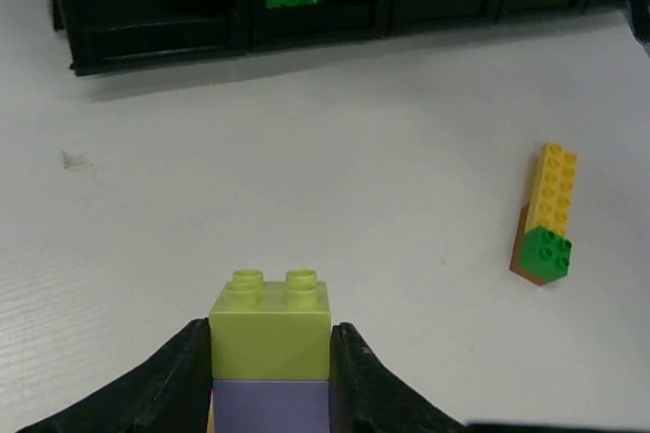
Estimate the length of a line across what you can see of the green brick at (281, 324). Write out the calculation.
Real size ≈ 3.1 cm
Opposite edges: (210, 324), (330, 324)
Size in pixels = 330 − 210 = 120 px
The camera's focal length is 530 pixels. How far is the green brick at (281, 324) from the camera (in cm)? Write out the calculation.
Distance from the camera = focal length × real size / size in pixels = 530 × 3.1 / 120 = 13.7 cm
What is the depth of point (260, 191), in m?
0.373
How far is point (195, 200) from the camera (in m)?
0.354
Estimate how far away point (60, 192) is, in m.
0.327
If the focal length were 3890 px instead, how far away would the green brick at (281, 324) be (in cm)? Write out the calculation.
Distance from the camera = focal length × real size / size in pixels = 3890 × 3.1 / 120 = 100.5 cm
